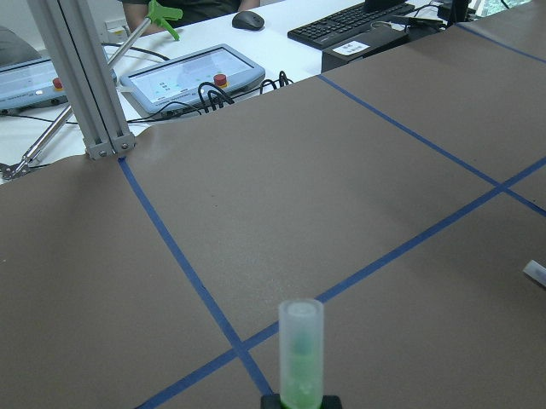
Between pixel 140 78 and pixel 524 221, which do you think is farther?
pixel 140 78

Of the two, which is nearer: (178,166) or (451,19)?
(178,166)

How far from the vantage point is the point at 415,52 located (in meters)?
0.813

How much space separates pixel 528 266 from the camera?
16.50 inches

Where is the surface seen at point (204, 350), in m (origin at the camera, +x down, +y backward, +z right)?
(0.135, -0.370, -0.064)

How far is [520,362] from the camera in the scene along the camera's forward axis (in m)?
0.352

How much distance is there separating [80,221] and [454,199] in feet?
1.551

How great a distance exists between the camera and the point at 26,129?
0.849 m

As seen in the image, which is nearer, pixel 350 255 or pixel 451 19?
pixel 350 255

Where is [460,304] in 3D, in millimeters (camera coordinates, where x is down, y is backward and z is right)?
(99, -397, 188)

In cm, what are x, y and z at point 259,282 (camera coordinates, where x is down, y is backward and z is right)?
(8.1, -42.2, -1.4)

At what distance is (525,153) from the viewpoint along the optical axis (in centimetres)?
56.6

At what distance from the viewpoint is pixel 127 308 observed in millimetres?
404

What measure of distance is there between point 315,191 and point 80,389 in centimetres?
33.9

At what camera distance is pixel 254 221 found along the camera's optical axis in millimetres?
486

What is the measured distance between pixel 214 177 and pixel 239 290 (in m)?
0.191

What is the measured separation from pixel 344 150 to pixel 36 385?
18.22 inches

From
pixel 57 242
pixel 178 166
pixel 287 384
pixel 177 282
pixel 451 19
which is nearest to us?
pixel 287 384

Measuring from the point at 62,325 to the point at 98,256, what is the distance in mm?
87

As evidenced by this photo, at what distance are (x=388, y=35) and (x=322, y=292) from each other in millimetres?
805

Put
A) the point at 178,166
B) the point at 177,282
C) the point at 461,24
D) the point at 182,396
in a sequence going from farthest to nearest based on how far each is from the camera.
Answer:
the point at 461,24 → the point at 178,166 → the point at 177,282 → the point at 182,396

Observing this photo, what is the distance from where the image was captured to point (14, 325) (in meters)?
0.395

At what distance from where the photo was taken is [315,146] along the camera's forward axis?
595mm
